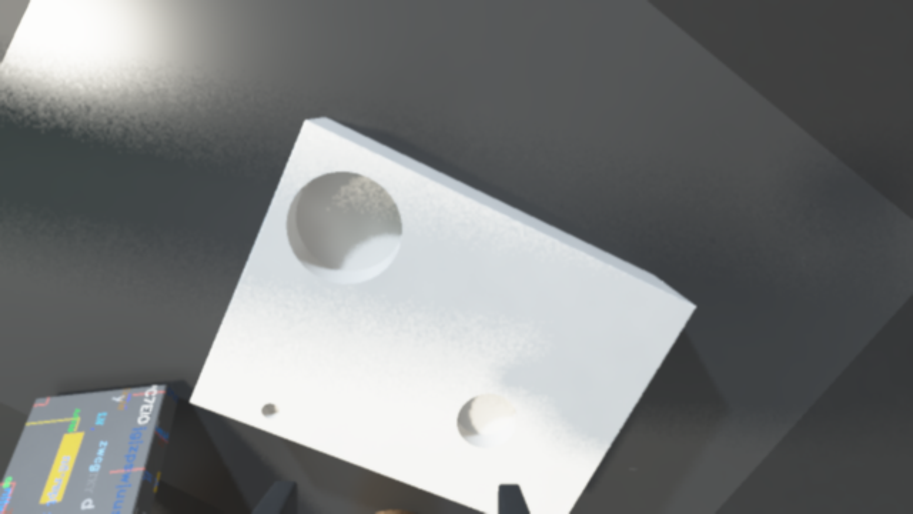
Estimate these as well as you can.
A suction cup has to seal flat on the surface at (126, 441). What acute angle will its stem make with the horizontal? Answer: 35 degrees
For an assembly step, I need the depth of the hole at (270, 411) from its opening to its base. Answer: 0.2 inches
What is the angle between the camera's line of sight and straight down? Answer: 16 degrees
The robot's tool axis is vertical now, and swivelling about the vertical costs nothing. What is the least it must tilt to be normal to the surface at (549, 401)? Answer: 0 degrees
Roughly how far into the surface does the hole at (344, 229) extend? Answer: 0.6 inches
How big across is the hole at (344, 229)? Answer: 1.6 inches
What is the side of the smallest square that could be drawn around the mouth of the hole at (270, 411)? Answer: 0.3 inches
